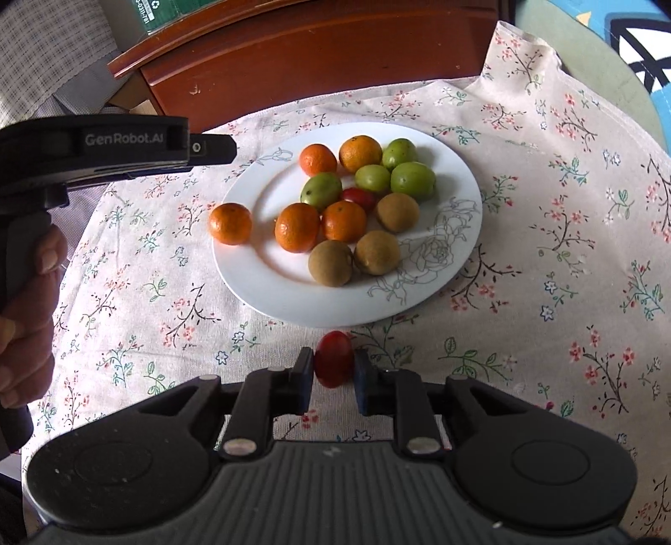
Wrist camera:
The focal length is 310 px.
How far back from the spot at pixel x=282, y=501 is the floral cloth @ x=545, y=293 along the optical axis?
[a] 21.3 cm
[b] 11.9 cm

b

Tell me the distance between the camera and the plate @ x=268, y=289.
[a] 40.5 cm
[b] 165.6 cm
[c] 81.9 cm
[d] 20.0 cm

d

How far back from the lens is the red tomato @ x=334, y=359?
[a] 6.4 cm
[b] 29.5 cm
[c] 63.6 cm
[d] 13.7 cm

d

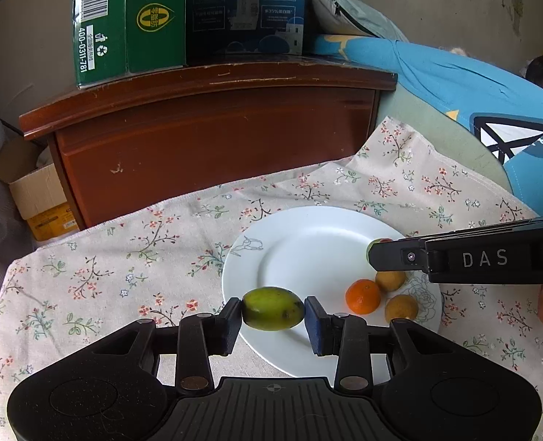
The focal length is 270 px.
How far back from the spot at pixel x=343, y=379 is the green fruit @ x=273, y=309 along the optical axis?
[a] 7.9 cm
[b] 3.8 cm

a

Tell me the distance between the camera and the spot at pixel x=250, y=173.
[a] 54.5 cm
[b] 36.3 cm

b

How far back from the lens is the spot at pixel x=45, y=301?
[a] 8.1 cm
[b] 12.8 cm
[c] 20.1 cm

c

